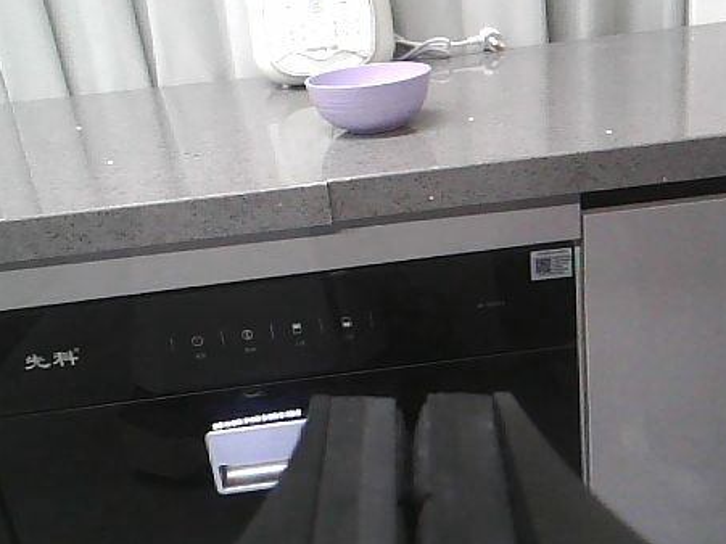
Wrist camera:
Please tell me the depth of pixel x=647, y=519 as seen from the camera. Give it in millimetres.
850
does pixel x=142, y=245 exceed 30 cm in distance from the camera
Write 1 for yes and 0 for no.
1
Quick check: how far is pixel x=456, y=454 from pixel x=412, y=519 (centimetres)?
1.2
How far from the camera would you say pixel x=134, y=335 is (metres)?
0.770
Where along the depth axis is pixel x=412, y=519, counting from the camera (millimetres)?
87
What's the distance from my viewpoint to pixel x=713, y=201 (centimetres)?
71.2
